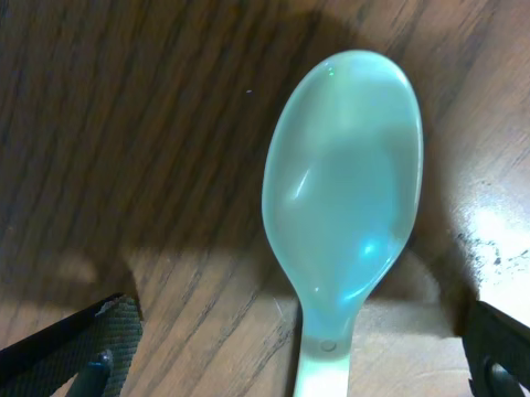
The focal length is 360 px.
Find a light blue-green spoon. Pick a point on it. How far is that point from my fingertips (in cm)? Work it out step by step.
Where the fingertips would meet: pixel (295, 328), depth: about 9.5 cm
Light blue-green spoon: pixel (341, 181), depth: about 7.8 cm
Forward = object depth - fingertip depth = 7.8 - 9.5 = -1.7 cm
Right of the fingertips: about 1.0 cm
Down from the fingertips: about -3.8 cm
Straight-line distance = sqrt(forward^2 + right^2 + down^2) = sqrt((-1.7)^2 + 1.0^2 + (-3.8)^2) = 4.3 cm
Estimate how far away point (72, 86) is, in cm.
7.7
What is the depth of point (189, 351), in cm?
10.2
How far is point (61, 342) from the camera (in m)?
0.068
